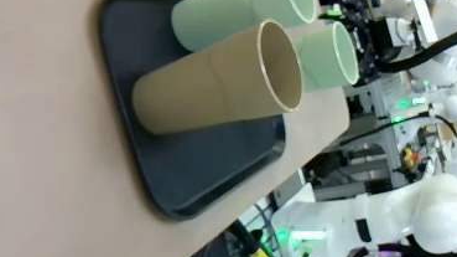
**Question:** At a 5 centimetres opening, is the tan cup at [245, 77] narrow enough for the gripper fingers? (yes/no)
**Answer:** No.

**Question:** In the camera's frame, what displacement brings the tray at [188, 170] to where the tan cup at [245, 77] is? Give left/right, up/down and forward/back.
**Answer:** 7.3 centimetres right, then 8.1 centimetres up, then 13.3 centimetres back.

